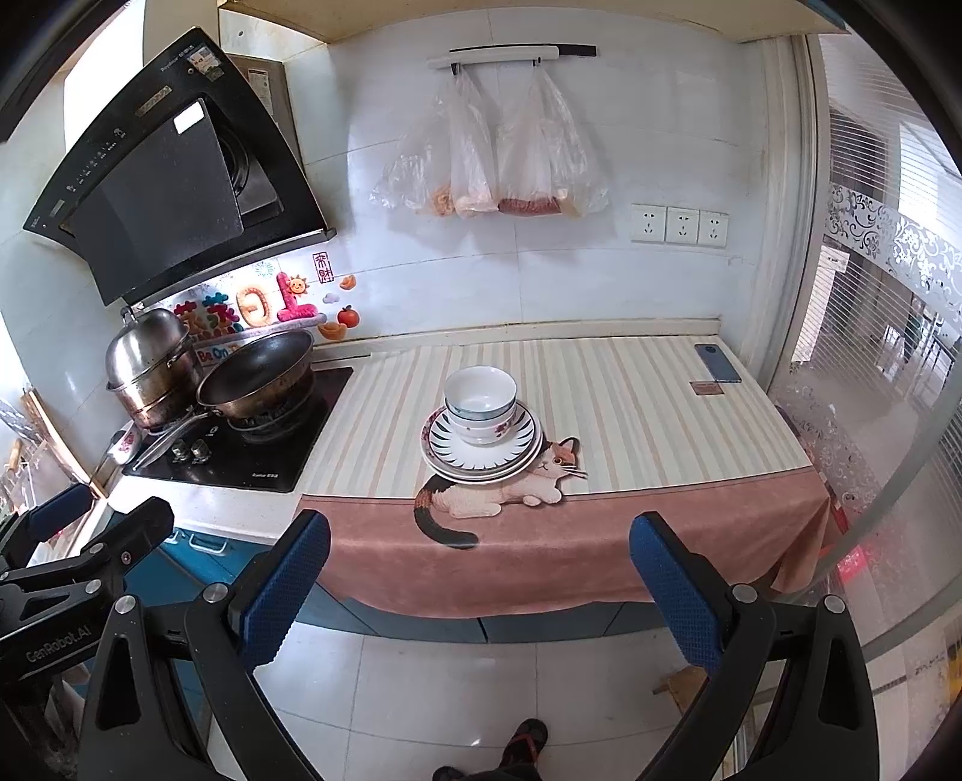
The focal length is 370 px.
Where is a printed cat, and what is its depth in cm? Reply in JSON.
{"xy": [556, 462], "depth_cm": 60.5}
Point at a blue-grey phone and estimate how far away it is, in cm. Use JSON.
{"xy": [713, 356], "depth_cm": 77.7}
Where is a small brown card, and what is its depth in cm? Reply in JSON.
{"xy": [703, 388], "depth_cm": 69.7}
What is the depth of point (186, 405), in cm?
76.9
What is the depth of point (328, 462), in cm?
66.4
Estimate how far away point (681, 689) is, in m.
0.685
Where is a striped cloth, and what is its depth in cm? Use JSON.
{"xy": [623, 394], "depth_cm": 71.7}
